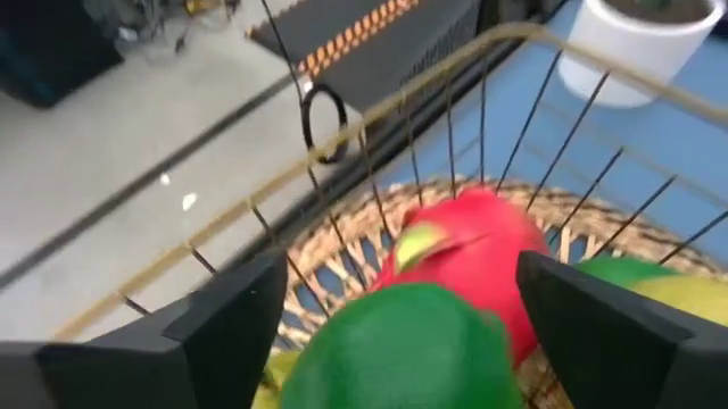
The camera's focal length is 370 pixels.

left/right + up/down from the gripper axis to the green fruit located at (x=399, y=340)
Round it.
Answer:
0.00 metres to the left and 0.02 metres down
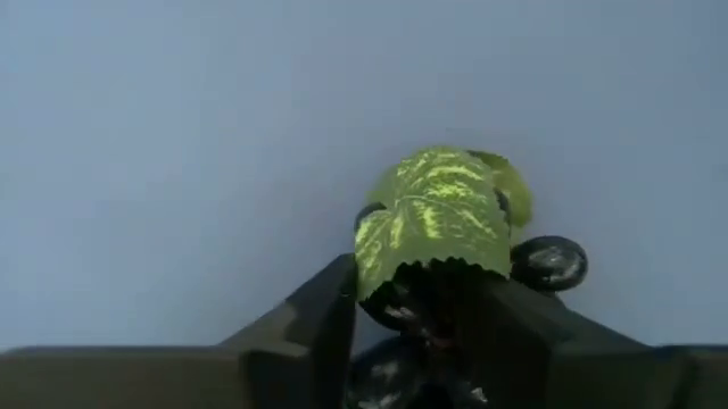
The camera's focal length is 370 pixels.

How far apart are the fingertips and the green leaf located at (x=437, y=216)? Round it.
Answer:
0.03 metres
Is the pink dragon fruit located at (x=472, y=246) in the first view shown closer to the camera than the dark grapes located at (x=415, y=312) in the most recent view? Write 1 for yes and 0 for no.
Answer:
0
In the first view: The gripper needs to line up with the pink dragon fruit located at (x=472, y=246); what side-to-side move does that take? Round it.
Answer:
0.04 metres to the right
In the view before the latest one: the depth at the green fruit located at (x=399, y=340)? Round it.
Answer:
0.11 metres
